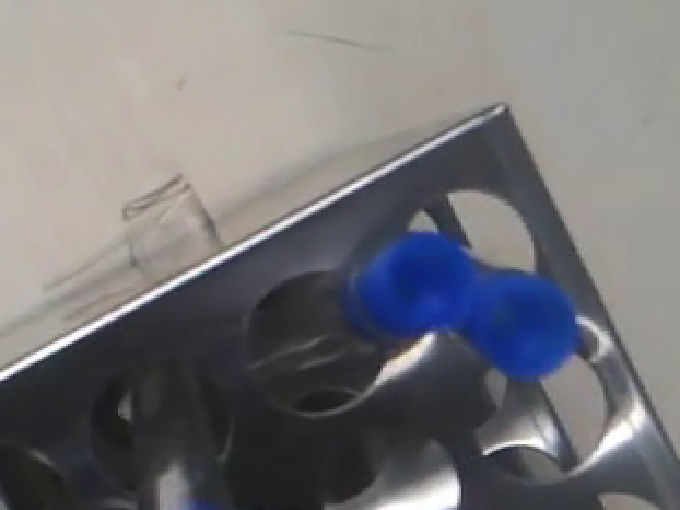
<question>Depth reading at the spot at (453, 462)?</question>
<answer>Depth: 16.2 centimeters.</answer>
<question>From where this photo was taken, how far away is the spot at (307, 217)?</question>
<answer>It's about 15.6 centimeters away.</answer>
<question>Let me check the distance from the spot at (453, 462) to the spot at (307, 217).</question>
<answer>About 4.2 centimeters apart.</answer>
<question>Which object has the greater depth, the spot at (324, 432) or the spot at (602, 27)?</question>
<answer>The spot at (602, 27).</answer>
